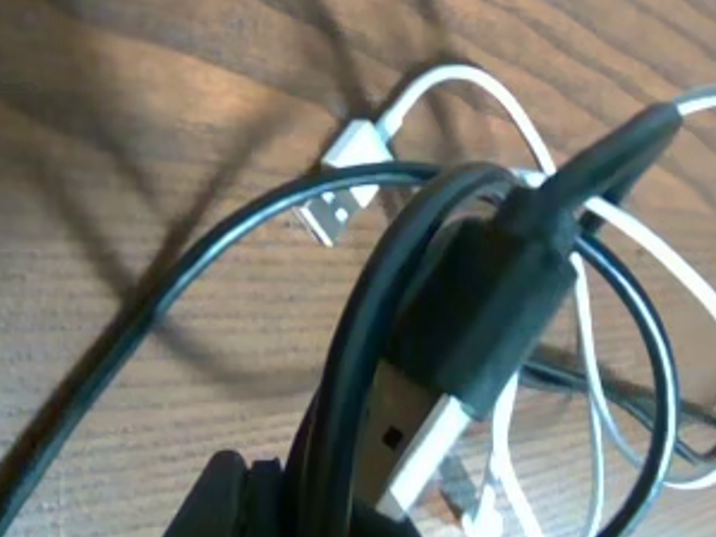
- Compute the depth of the spot at pixel [149, 221] in camera coordinates. (in cm)
= 14.0
- What's the z-distance of the spot at pixel [180, 80] from the camera (cm)?
= 14.0
- How far away does the spot at pixel [262, 236] sit from the point where this was shot (cm)?
= 16.0
- Let me know how far beyond the spot at pixel [156, 53] the spot at pixel [674, 221] sits along the viewing direction. (in cm)
= 16.7
- If you measured straight from the spot at pixel [156, 53] to the spot at pixel [262, 236] with a ruler, what would you get (cm)?
= 4.3
- Please estimate how far the spot at pixel [674, 221] lies from the spot at pixel [209, 216]. (in cm)
= 21.2
- How far apart are the spot at pixel [149, 221] and the spot at pixel [180, 80] in real space, point to point (cm)?
= 2.7
